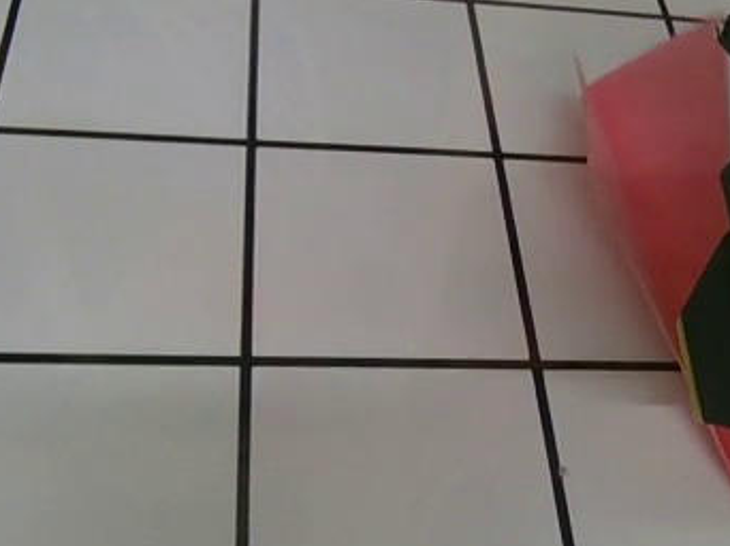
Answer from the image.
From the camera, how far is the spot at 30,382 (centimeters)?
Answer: 26.7 centimeters
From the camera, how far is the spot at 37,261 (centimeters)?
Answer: 29.5 centimeters
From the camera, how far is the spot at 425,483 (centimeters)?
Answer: 26.0 centimeters
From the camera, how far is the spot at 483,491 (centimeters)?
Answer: 26.0 centimeters
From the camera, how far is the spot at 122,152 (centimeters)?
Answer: 32.9 centimeters
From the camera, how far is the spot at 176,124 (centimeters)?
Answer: 34.1 centimeters
